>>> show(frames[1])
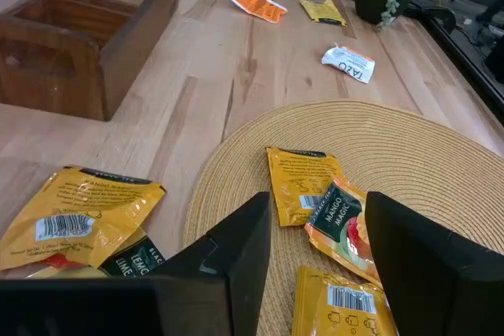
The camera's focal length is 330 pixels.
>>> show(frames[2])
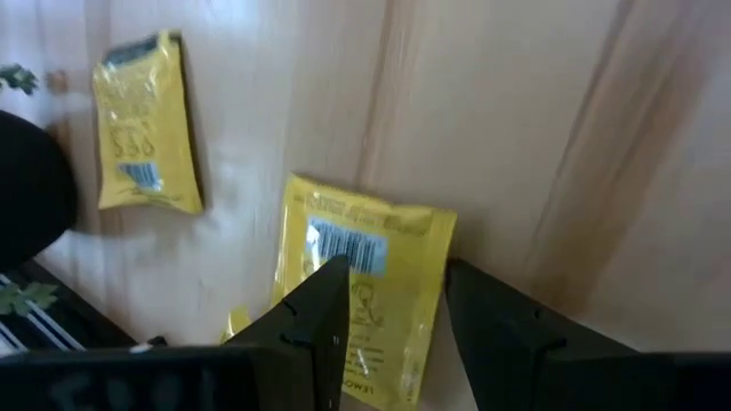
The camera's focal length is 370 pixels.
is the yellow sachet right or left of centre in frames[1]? Left
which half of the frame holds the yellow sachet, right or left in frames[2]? Left
